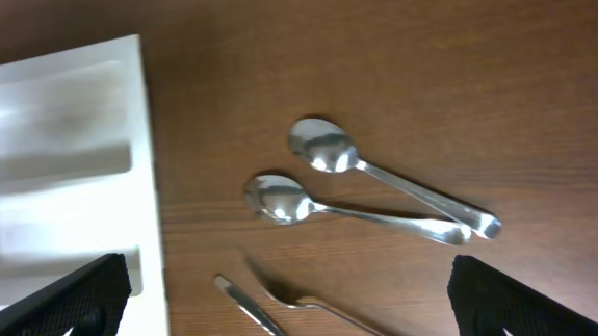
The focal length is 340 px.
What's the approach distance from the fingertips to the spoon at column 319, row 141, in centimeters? 20.2 centimeters.
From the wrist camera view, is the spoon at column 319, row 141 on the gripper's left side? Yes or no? No.
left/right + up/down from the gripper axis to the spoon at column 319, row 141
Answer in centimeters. Right: 2.9 centimeters; down: 4.8 centimeters.
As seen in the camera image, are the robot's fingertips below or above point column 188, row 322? Above.
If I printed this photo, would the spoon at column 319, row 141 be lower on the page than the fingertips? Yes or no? No.
